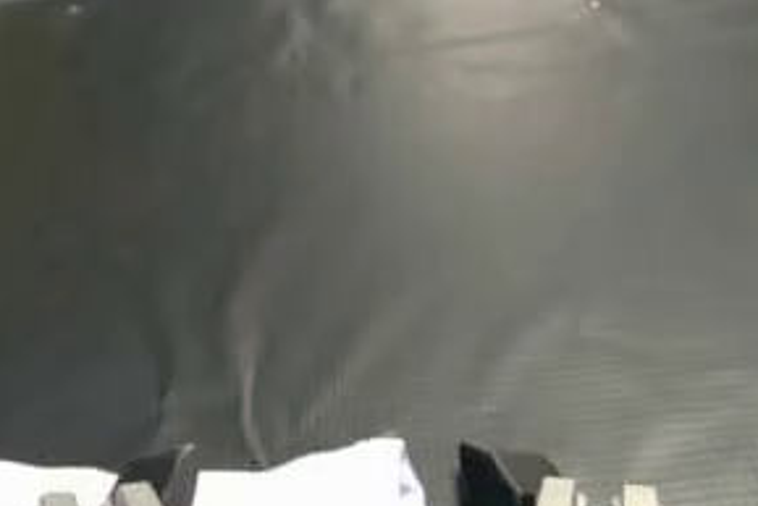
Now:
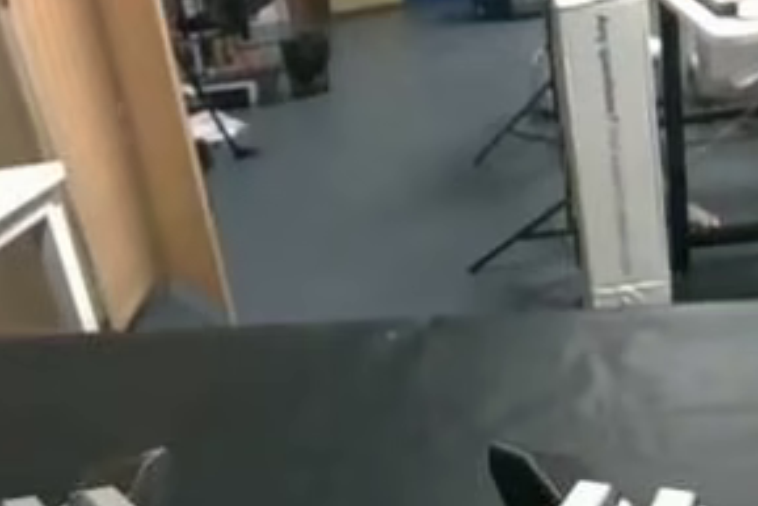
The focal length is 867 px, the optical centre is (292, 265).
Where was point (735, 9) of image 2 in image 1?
out of view
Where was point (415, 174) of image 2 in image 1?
out of view
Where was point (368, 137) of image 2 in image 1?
out of view
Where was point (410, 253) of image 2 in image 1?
out of view
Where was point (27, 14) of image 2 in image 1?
out of view
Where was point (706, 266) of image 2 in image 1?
out of view
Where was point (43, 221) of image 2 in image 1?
out of view
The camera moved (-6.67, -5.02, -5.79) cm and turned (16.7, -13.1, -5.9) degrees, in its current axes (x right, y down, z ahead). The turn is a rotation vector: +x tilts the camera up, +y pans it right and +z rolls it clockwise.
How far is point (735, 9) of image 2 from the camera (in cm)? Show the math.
In image 1: out of view, so can't triangulate
Depth by eye: about 125.0 cm
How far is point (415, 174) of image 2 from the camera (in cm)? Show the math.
In image 1: out of view, so can't triangulate
Depth by eye: about 343.6 cm
